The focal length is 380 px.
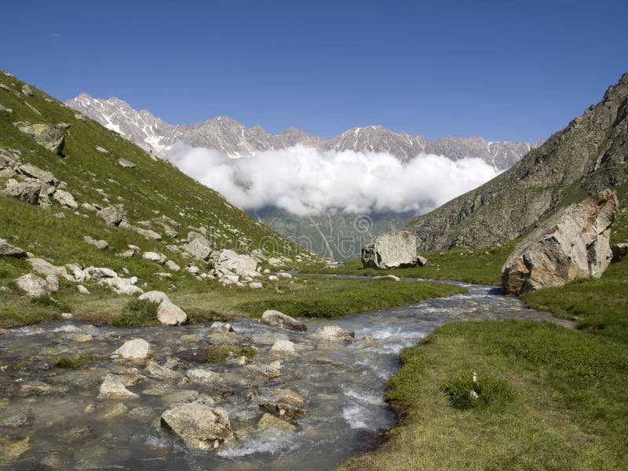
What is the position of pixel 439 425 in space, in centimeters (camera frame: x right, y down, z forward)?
(381, 577, 1150)

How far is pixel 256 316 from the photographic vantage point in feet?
95.7

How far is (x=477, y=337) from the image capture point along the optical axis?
21.5 metres

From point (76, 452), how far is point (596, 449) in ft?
43.4

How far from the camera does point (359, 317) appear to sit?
103ft

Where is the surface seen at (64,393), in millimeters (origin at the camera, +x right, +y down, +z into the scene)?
(-8111, 5147, 12289)

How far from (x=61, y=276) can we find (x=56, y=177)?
29.4 m

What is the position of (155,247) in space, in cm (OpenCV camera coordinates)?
(-1772, 136, 4209)

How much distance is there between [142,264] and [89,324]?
15060 mm

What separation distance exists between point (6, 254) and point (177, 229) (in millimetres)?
33577

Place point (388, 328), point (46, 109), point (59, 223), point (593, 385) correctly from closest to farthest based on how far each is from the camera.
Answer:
1. point (593, 385)
2. point (388, 328)
3. point (59, 223)
4. point (46, 109)

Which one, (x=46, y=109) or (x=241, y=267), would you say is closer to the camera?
(x=241, y=267)

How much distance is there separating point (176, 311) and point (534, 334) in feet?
69.5

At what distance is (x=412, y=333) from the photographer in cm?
2494

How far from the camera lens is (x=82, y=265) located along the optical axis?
3005 centimetres

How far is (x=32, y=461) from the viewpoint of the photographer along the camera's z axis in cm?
881

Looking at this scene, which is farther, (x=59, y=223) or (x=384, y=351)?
(x=59, y=223)

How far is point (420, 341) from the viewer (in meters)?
22.3

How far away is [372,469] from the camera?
9.35 metres

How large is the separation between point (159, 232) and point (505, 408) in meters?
48.9

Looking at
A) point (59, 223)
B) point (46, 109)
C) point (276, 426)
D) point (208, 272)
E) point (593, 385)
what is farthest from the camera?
point (46, 109)

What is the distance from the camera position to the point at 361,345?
2178cm

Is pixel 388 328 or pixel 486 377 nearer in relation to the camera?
pixel 486 377
